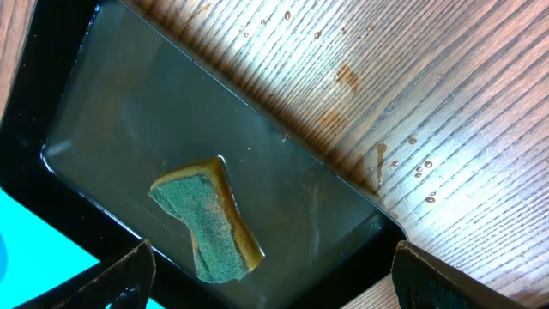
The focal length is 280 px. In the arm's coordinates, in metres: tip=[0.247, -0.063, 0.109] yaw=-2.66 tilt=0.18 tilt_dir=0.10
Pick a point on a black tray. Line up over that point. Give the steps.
Black tray: pixel (121, 112)
Spot straight below the gripper: (299, 147)
Offset right in the image ≈ -0.141 m
Offset up in the image ≈ 0.020 m
Image right, in the arm's axes = (cos(yaw), sin(yaw)) = (cos(-2.66), sin(-2.66)) = (-0.886, -0.463)
Image up, in the arm's axes = (-sin(yaw), cos(yaw)) = (0.463, -0.886)
Move = offset right · image right + offset up · image up = -0.141 · (-0.886, -0.463) + 0.020 · (0.463, -0.886) = (0.134, 0.048) m
New position = tip + move = (0.247, -0.063) + (0.134, 0.048) = (0.381, -0.015) m
Length of the move = √(0.134² + 0.048²) = 0.142 m
Lined up already (within 0.02 m)? 0.142 ≥ 0.02, so no
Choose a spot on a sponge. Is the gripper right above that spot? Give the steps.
Sponge: pixel (191, 193)
Spot straight below the gripper: (299, 147)
Offset right in the image ≈ -0.075 m
Offset up in the image ≈ -0.032 m
Image right, in the arm's axes = (cos(yaw), sin(yaw)) = (cos(-2.66), sin(-2.66)) = (-0.886, -0.463)
Image up, in the arm's axes = (-sin(yaw), cos(yaw)) = (0.463, -0.886)
Move = offset right · image right + offset up · image up = -0.075 · (-0.886, -0.463) + (-0.032) · (0.463, -0.886) = (0.052, 0.063) m
New position = tip + move = (0.247, -0.063) + (0.052, 0.063) = (0.299, 0.000) m
Length of the move = √(0.052² + 0.063²) = 0.082 m
Lined up (within 0.02 m)? 0.082 ≥ 0.02, so no
